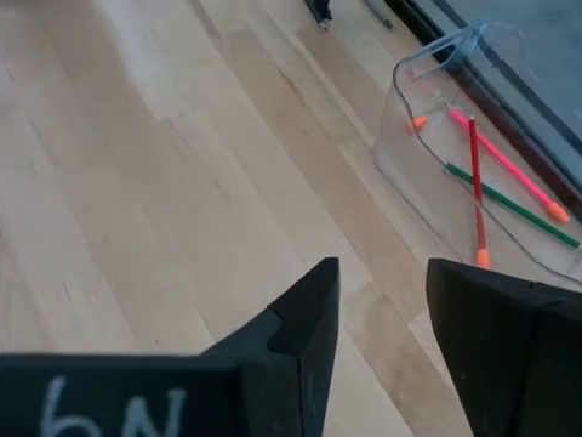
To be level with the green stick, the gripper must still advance 32.1 centimetres.
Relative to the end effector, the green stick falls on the right.
